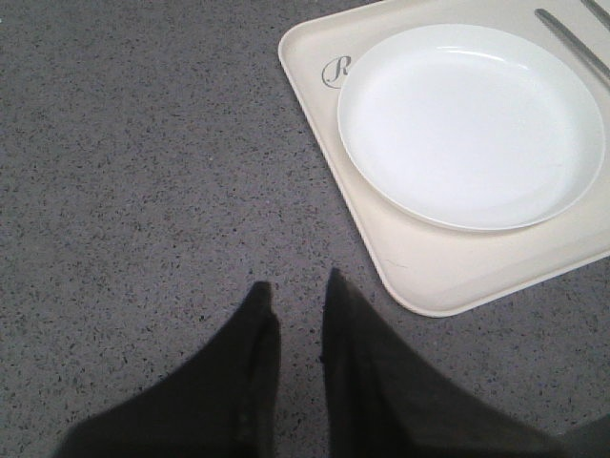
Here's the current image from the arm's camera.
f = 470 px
How much more remote from the camera is the surface at (x=234, y=26) than the surface at (x=548, y=407)?

0.158 m

How much more remote from the camera is the surface at (x=347, y=31) than the surface at (x=361, y=224)?

0.099 m

How much more remote from the camera is the surface at (x=261, y=22) than the surface at (x=493, y=371)?

0.150 m

depth from camera for the surface at (x=144, y=72)

0.390 m

